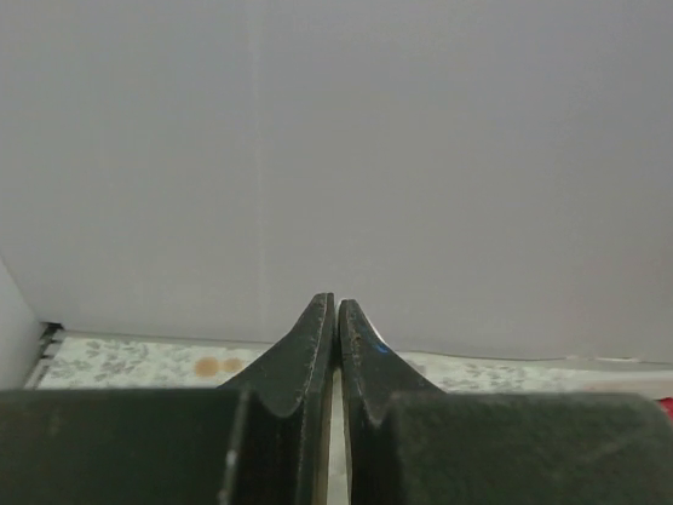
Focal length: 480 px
Measured from the camera, the closer of the spot at [141, 297] and the spot at [406, 124] is the spot at [406, 124].
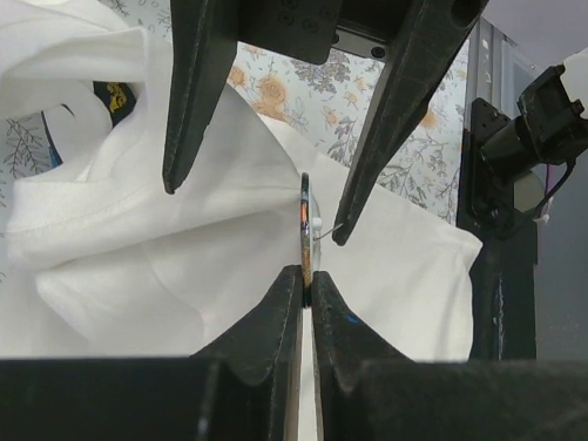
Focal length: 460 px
Measured from the camera, the closer of the spot at [191, 25] and the spot at [197, 212] is the spot at [191, 25].
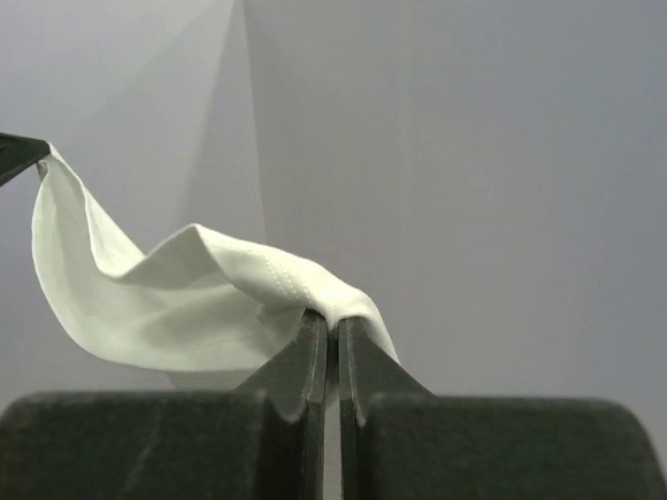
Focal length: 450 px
Measured from the camera, the closer of the spot at [150, 106] and the spot at [52, 17] is the spot at [52, 17].
